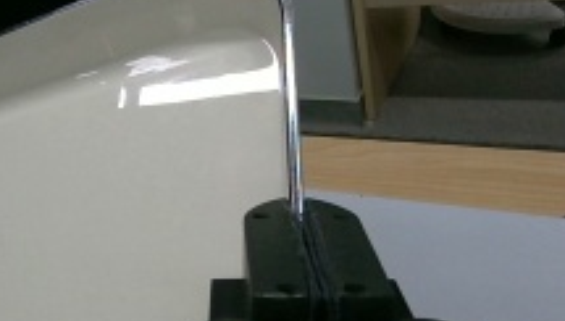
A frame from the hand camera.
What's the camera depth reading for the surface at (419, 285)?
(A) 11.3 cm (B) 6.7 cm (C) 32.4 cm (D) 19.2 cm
C
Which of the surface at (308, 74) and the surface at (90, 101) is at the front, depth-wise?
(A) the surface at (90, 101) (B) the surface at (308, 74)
A
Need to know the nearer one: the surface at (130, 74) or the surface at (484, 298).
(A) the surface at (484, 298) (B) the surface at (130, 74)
B
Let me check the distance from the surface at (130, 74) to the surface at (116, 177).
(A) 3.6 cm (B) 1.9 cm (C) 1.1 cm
A
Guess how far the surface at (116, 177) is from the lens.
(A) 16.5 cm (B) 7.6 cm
A
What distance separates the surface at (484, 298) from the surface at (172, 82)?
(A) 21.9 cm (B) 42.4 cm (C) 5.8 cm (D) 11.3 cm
A
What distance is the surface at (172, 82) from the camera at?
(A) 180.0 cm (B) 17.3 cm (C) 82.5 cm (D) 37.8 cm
B
